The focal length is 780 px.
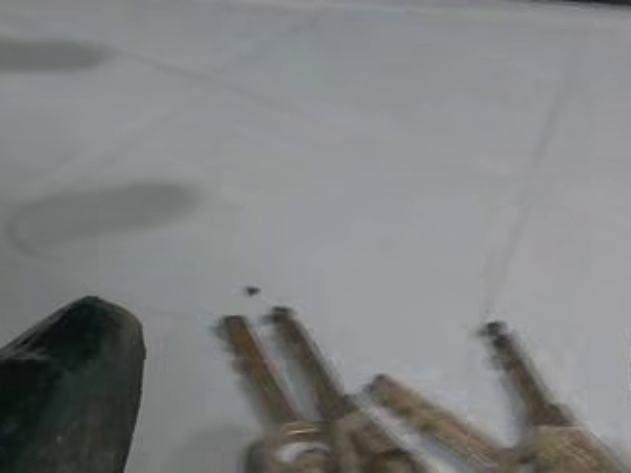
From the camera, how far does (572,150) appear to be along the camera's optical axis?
0.293m

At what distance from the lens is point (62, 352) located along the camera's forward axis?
0.079 m

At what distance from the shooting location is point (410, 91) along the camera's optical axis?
30.3 centimetres

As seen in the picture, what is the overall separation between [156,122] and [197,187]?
0.036 m

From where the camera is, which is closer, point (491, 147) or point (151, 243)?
point (151, 243)

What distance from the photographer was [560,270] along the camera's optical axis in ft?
0.738

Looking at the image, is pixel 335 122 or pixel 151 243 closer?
pixel 151 243

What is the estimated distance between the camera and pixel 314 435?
0.154 meters

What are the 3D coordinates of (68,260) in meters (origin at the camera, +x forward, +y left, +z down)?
(0.184, 0.057, 0.006)

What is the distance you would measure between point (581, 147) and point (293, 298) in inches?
6.35

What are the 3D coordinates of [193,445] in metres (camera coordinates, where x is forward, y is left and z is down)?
(0.147, 0.023, 0.040)

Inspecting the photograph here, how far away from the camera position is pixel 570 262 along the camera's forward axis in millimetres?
229

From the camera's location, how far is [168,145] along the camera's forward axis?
233 mm

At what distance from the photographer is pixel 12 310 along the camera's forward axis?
0.167 m

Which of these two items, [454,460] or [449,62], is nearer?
[454,460]

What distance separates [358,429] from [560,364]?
62 millimetres

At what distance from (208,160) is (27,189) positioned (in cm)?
5.2

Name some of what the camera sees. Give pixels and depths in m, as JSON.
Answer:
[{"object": "keys", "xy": [422, 468], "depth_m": 0.150}]
